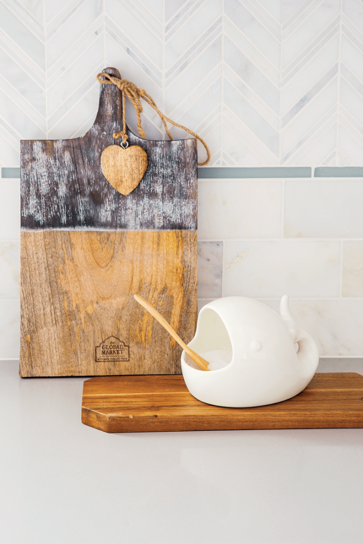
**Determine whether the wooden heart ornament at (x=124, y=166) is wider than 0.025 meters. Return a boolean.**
true

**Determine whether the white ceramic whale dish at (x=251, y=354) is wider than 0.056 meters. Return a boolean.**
true

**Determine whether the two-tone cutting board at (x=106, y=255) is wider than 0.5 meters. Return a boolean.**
false

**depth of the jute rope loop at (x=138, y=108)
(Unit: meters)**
approximately 0.727 meters

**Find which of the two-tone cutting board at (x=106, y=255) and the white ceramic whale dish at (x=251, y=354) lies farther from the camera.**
the two-tone cutting board

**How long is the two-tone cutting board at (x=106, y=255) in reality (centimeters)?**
approximately 40.1 centimeters

